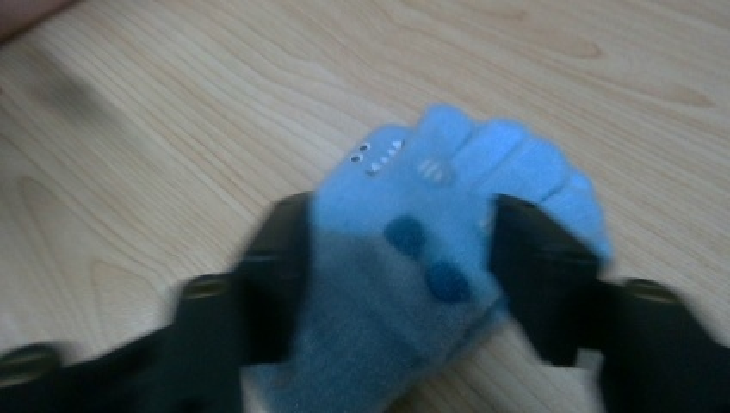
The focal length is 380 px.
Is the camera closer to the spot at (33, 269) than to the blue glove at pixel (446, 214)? No.
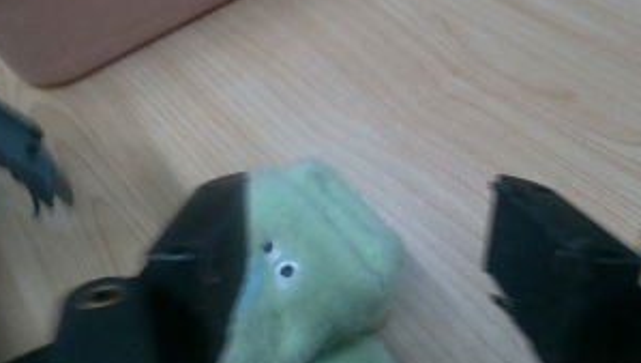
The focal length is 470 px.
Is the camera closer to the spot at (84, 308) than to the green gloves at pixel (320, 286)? Yes.
